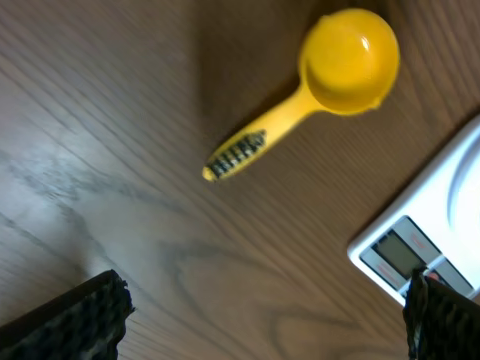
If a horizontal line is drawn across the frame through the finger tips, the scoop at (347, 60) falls above it.
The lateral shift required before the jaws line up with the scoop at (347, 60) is 2 inches to the right.
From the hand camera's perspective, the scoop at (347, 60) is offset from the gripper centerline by 2 inches up.
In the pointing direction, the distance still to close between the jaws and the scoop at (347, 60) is 7 inches.
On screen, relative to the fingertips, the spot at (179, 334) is lower.
